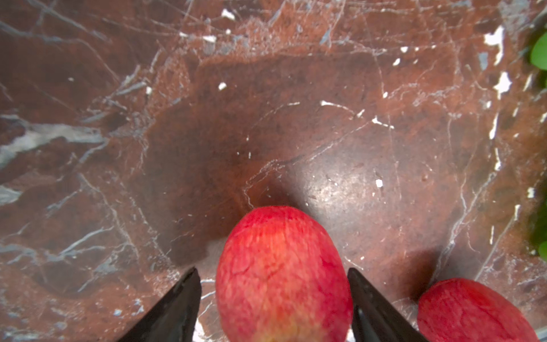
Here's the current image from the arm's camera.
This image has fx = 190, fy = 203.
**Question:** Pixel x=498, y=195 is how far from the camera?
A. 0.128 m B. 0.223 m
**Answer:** A.

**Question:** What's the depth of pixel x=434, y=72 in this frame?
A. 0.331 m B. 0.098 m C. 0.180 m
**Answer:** B.

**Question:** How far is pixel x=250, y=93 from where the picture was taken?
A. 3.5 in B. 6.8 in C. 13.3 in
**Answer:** A.

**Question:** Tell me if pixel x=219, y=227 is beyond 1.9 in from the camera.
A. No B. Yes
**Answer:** B.

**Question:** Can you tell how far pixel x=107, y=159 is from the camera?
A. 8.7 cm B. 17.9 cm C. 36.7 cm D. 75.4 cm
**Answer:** A.

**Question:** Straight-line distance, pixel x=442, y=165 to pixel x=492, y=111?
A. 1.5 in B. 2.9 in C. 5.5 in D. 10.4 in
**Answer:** A.

